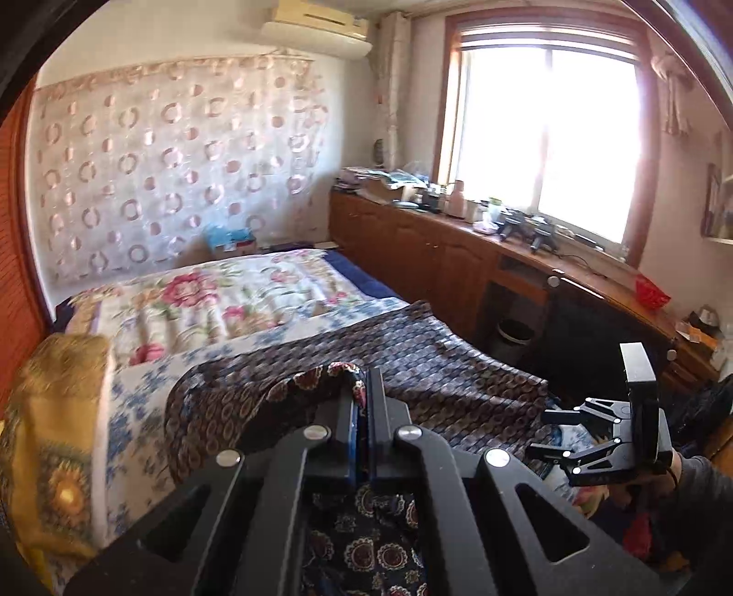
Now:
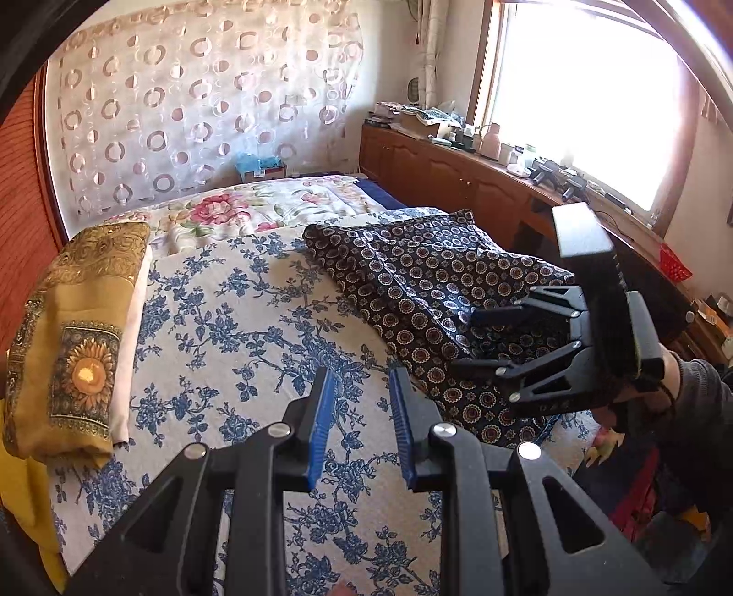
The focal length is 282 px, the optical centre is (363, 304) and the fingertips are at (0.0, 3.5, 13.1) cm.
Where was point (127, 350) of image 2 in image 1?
[98, 470]
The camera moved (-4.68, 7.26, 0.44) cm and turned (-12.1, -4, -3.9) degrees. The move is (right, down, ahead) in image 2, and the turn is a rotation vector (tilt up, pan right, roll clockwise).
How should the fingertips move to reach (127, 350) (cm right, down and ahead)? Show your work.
Match in image 1: (98, 470)
Lens distortion: too large to triangulate
Estimated depth ≈ 19.8 cm
Right of the camera ≈ -22.9 cm
Down from the camera ≈ 4.4 cm
From the fingertips = (right, down, depth) − fingertips = (-22.9, 4.4, 19.8) − (0.0, 3.5, 13.1) = (-22.9, 0.9, 6.7) cm
Between the fingers? no
